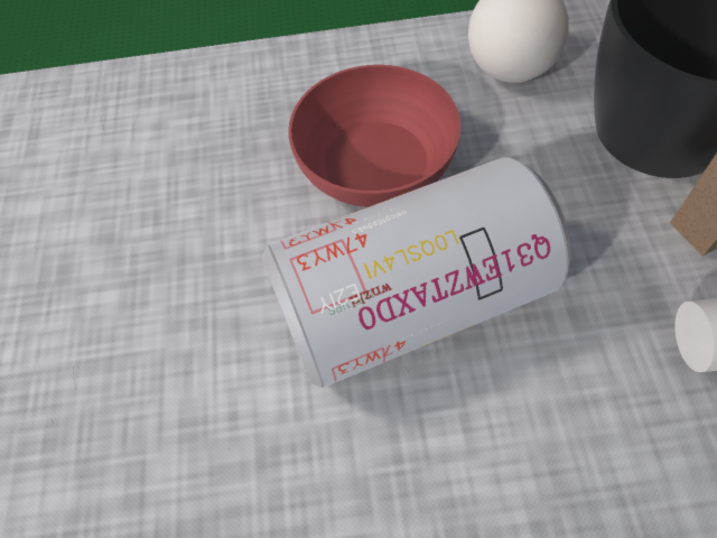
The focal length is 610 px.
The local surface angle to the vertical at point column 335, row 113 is 38°.
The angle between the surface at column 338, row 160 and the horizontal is 0°.
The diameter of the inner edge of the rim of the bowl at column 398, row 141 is 8.7 cm.
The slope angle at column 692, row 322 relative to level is 90°.
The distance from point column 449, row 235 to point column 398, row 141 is 12.3 cm.
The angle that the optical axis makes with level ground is 60°.
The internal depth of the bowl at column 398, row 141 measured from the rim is 2.8 cm.
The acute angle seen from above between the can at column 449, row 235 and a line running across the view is 22°.
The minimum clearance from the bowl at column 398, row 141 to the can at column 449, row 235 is 1.0 cm.
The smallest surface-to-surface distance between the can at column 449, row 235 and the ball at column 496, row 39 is 8.4 cm.
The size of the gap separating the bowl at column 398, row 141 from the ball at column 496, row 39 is 3.8 cm.
